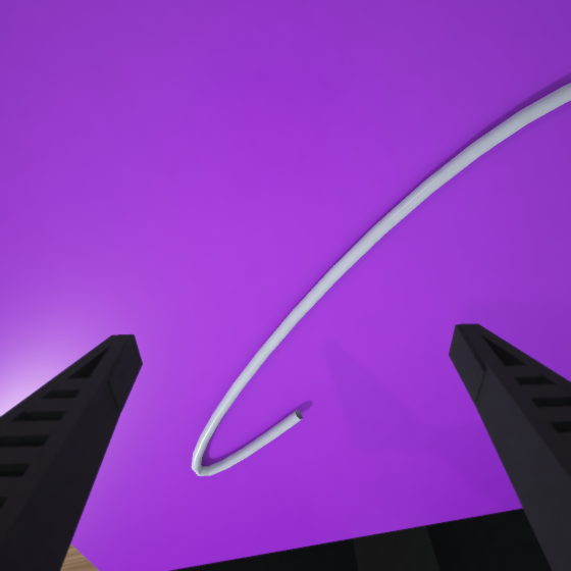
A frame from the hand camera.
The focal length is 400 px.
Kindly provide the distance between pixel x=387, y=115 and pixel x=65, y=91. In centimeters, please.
12.8
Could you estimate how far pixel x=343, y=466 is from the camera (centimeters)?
27.6
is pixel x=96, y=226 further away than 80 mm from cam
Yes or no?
yes
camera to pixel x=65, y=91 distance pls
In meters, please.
0.157
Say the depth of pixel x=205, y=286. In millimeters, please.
202
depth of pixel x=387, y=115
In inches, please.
6.5
